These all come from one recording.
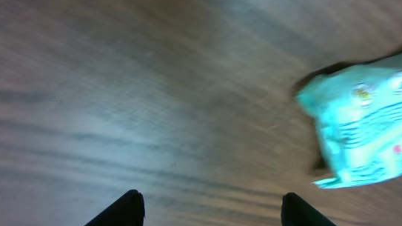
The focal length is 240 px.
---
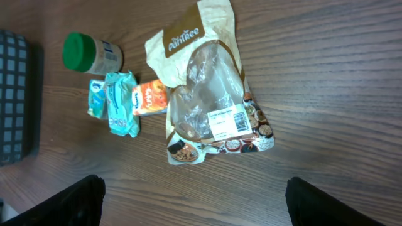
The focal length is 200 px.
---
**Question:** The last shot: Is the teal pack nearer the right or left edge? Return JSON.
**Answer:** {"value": "left"}

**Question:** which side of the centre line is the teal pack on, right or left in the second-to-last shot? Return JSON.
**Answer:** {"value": "right"}

